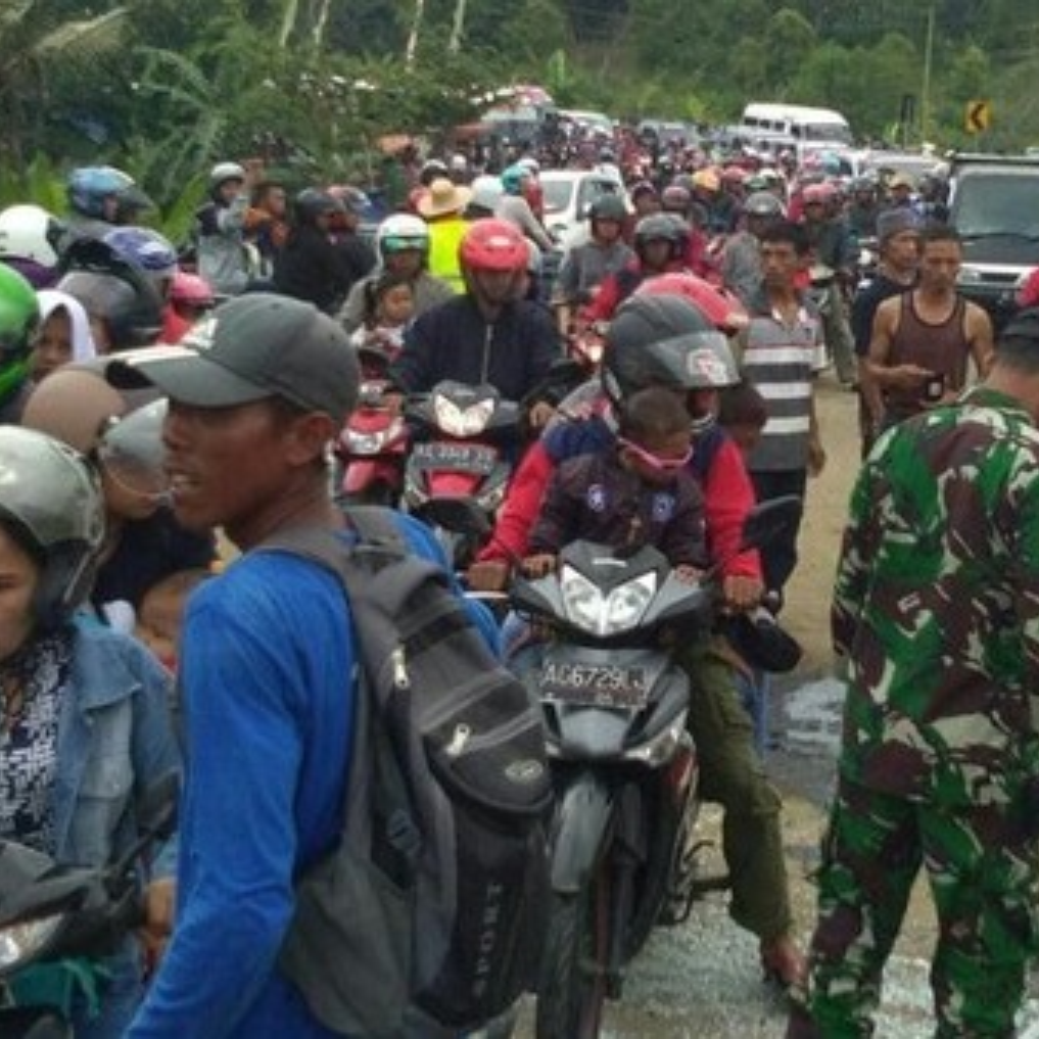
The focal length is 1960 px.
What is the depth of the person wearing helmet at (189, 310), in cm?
796.1
